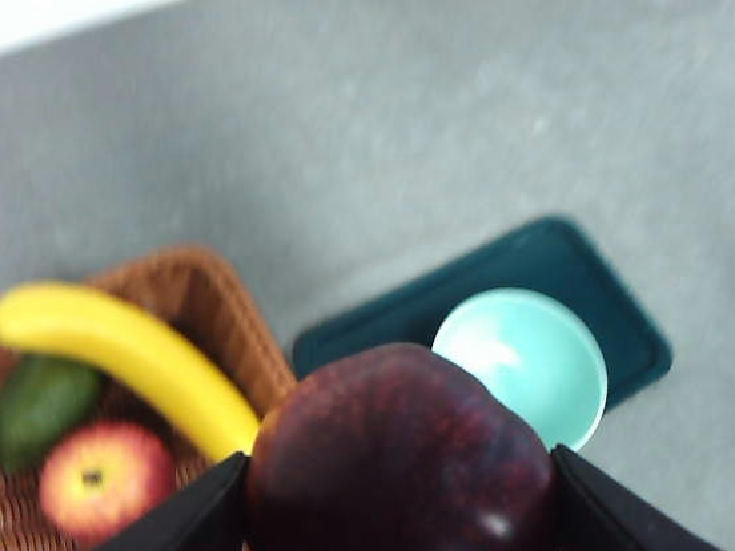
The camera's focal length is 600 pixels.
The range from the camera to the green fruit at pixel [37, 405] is 354 millimetres.
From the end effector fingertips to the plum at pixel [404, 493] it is 30 millimetres.
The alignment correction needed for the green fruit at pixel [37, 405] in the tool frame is 213 millimetres left and 99 millimetres down.
